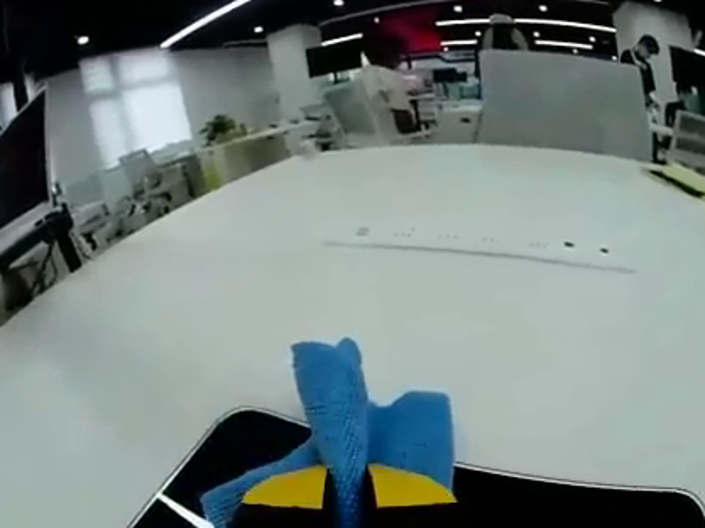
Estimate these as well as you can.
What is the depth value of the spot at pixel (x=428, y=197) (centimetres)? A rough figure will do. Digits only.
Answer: 44
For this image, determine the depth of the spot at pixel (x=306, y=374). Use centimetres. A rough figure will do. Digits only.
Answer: 13
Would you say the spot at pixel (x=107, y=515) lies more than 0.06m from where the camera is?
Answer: Yes.
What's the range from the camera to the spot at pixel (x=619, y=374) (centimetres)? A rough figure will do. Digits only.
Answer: 14
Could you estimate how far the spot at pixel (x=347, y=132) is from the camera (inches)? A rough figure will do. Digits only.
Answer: 76
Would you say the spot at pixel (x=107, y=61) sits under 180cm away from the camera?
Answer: No.
